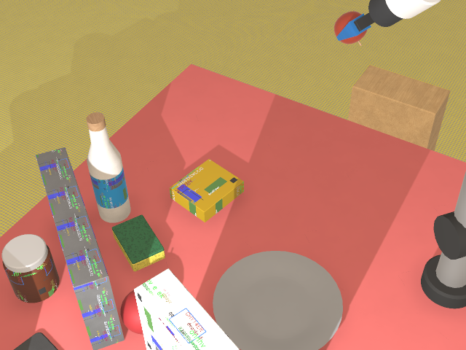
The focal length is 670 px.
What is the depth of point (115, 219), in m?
1.247
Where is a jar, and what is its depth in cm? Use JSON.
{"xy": [30, 268], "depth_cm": 106.5}
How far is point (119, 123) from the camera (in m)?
2.911
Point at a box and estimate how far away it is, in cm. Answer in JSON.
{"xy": [207, 189], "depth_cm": 126.7}
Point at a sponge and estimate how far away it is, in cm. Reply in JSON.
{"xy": [138, 243], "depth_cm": 118.0}
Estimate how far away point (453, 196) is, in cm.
128.4
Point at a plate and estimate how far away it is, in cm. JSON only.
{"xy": [277, 302], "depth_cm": 111.5}
